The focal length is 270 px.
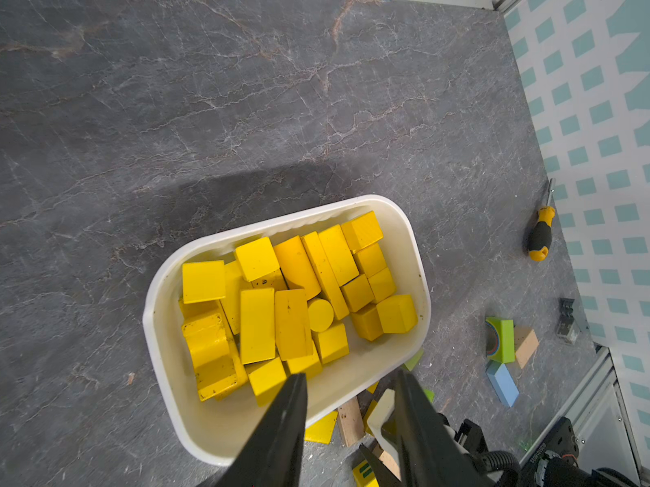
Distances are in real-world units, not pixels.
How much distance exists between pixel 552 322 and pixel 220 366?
573 millimetres

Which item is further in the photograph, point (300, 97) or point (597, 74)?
point (597, 74)

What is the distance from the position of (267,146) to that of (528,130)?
1.720ft

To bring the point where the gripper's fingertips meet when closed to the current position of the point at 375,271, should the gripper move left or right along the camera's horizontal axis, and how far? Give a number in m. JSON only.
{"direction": "right", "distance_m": 0.050}

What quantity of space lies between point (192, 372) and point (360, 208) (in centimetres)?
20.7

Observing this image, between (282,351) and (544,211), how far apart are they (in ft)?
1.728

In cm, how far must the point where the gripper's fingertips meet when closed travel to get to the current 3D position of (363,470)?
28.2

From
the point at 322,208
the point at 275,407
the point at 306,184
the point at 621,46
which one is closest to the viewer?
the point at 275,407

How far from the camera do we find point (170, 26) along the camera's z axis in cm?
27.7

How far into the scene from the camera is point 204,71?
0.936 feet

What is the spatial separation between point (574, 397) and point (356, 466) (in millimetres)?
477

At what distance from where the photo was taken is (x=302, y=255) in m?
0.280

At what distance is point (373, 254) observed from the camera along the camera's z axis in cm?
30.6

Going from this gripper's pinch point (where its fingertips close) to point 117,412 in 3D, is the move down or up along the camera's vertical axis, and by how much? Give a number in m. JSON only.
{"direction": "down", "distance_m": 0.081}

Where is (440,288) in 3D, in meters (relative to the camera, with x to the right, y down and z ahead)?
(0.168, 0.061, 0.380)

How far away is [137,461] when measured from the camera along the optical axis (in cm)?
24.3

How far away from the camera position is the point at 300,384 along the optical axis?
3.50 inches

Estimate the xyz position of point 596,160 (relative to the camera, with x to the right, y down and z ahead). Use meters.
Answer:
(0.522, -0.149, 0.472)

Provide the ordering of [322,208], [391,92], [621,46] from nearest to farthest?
1. [322,208]
2. [391,92]
3. [621,46]

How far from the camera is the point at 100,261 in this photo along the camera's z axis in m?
0.244

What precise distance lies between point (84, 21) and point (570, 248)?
831 millimetres

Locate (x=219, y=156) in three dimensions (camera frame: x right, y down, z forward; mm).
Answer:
(-105, -83, 284)

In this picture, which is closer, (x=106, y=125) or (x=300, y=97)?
(x=106, y=125)

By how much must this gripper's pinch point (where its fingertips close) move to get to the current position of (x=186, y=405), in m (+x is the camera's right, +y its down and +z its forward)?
(-0.109, 0.064, 0.117)

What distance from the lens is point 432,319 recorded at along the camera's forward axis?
369 mm

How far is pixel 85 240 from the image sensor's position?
0.791 ft

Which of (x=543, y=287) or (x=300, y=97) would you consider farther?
(x=543, y=287)
